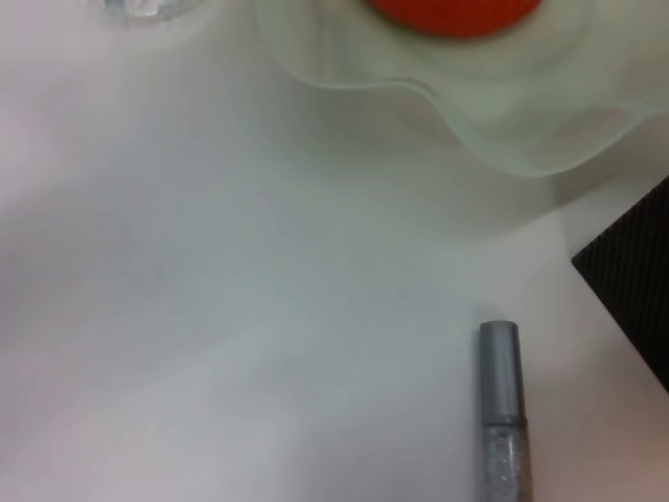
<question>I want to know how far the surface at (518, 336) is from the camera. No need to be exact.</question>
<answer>Roughly 22 cm.</answer>
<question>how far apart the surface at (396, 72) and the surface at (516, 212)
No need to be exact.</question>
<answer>Roughly 7 cm.</answer>
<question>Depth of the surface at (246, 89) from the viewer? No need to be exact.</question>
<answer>Roughly 24 cm.</answer>
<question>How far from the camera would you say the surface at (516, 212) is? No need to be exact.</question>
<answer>Roughly 23 cm.</answer>
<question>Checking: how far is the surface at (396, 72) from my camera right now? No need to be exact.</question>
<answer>Roughly 24 cm.</answer>
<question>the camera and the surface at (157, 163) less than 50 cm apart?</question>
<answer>Yes.</answer>
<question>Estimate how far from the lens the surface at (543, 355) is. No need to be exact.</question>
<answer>Roughly 21 cm.</answer>
